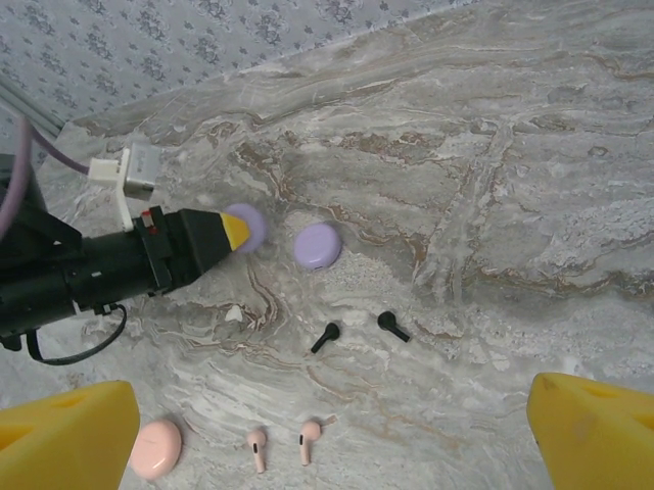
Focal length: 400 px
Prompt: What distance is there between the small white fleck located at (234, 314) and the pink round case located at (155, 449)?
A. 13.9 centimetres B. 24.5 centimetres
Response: A

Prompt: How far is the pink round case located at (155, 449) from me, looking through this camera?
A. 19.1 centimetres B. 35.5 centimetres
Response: B

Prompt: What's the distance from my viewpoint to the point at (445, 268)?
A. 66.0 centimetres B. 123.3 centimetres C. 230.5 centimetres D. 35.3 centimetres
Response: D

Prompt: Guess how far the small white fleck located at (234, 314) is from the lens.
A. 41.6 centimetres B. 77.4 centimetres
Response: A

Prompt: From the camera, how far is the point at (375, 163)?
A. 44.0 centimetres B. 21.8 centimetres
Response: A

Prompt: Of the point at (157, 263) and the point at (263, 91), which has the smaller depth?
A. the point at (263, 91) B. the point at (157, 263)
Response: B

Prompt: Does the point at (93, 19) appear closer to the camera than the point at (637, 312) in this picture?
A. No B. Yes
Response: A

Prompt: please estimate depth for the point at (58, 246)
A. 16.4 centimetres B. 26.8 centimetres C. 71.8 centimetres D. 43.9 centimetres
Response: B

